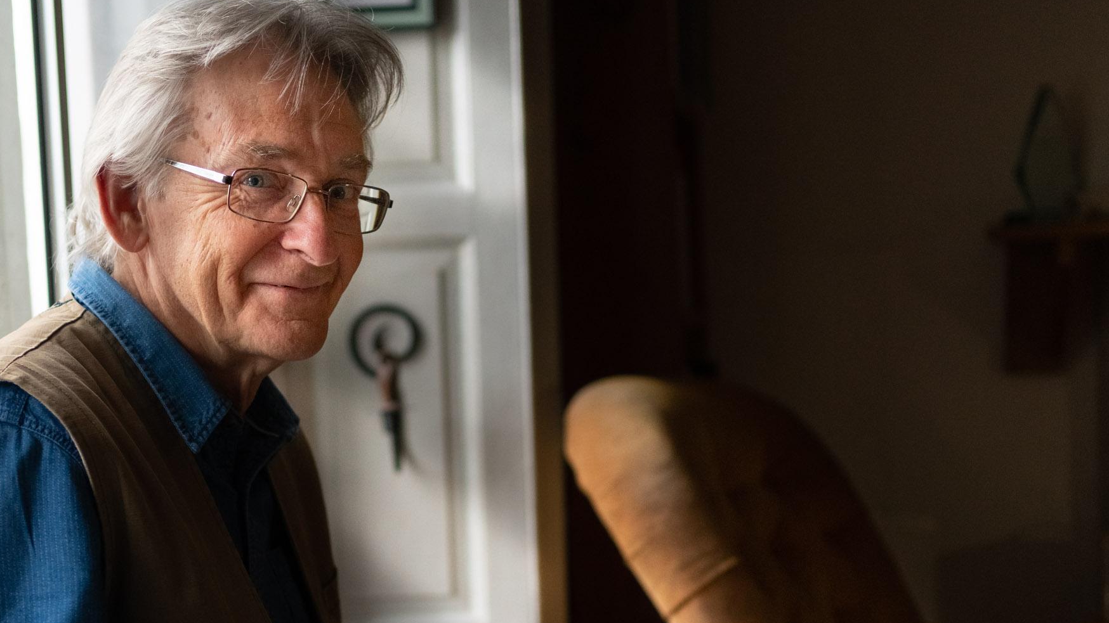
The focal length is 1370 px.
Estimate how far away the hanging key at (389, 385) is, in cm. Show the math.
Edges: (395, 305), (395, 471)
Actual size ≈ 23.8 cm
Apparent size = 471 − 305 = 166 px
Distance = focal length × actual size / apparent size = 1370 × 23.8 / 166 = 196.4 cm
